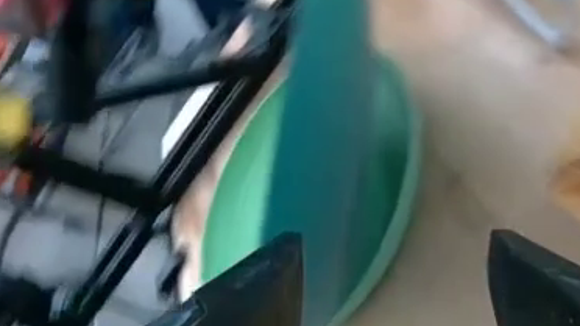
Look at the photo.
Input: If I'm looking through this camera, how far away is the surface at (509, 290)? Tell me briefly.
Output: The depth is 95 mm.
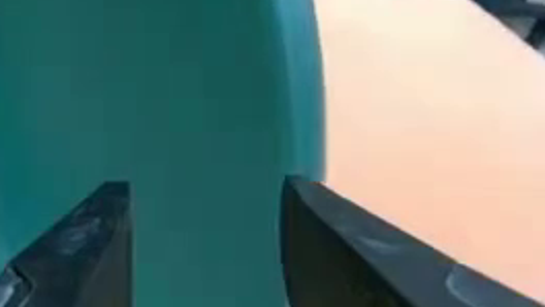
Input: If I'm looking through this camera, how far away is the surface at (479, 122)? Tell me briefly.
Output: The depth is 932 mm.
